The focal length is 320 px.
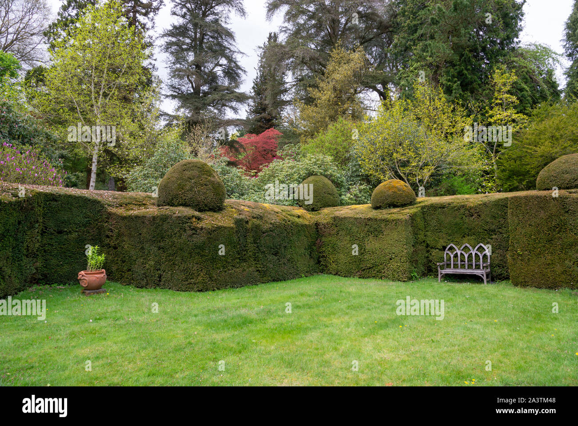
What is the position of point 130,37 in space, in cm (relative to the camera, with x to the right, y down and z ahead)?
(-914, -1012, 1847)

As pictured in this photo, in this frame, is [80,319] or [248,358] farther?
[80,319]

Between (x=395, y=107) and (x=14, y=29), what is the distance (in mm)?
25893

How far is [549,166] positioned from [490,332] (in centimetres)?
614

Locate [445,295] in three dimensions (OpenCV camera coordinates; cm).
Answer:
(385, 204, 787)

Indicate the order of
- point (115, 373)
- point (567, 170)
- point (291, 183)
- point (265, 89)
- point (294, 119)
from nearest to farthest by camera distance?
point (115, 373)
point (567, 170)
point (291, 183)
point (294, 119)
point (265, 89)

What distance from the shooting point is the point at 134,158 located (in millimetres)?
18203

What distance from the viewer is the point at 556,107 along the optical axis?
50.3 ft

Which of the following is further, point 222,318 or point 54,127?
point 54,127

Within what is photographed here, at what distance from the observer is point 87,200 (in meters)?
8.77

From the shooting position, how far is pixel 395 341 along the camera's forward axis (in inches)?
193

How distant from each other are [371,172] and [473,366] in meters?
12.3

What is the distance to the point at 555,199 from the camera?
8156 millimetres

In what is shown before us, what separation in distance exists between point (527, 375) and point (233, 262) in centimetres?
713

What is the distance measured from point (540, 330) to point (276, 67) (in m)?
23.9

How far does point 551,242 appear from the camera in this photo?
26.8 ft

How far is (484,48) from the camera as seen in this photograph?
1955 cm

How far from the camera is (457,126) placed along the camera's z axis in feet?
52.3

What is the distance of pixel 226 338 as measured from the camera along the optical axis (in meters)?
4.98

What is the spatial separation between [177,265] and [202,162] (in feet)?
10.3

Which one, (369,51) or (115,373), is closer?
(115,373)

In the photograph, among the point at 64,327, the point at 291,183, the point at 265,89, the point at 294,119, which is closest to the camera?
the point at 64,327

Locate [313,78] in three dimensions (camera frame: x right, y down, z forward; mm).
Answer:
(1952, -10658, 25281)
